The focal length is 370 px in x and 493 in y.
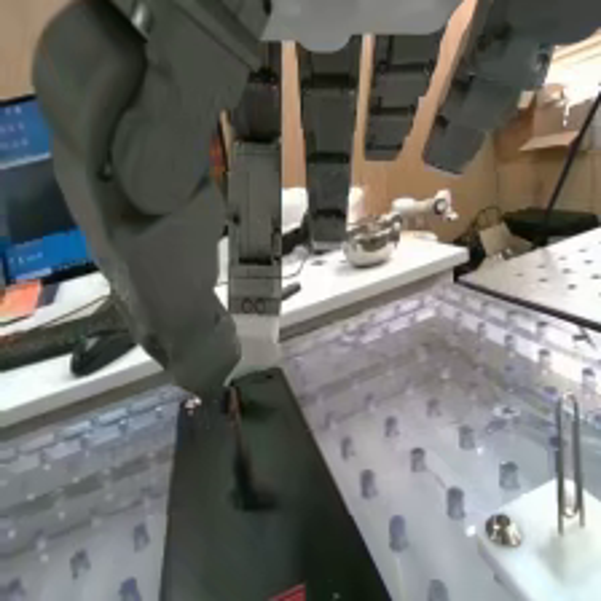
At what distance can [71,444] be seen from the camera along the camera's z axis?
24.4 centimetres

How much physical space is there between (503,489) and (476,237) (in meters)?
3.080

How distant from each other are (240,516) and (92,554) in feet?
0.233

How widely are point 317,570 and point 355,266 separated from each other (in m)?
0.645

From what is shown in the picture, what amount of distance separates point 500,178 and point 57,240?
3132 mm

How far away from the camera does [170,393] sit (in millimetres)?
275

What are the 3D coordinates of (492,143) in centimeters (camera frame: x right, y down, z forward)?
(151.5, -94.7, 294.5)

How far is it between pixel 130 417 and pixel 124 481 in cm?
6.8

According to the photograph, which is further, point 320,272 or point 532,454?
point 320,272

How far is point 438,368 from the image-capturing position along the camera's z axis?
0.733 feet

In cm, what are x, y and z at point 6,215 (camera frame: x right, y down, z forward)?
(-68.2, -14.4, 83.5)

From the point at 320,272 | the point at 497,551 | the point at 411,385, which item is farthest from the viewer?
the point at 320,272

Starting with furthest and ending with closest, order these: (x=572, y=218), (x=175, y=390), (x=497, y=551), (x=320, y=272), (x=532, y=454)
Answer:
(x=572, y=218)
(x=320, y=272)
(x=175, y=390)
(x=532, y=454)
(x=497, y=551)

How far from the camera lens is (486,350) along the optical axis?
0.230m

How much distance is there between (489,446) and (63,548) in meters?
0.194

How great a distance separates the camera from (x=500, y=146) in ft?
9.750

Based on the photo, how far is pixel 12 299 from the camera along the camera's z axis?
81.9 centimetres

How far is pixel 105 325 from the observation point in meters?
0.712

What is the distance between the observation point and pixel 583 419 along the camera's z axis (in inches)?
6.30

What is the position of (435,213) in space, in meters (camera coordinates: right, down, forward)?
(0.931, -0.458, 2.599)

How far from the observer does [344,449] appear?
181 millimetres

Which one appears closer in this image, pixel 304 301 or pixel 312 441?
pixel 312 441

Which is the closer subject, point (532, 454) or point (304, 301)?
point (532, 454)
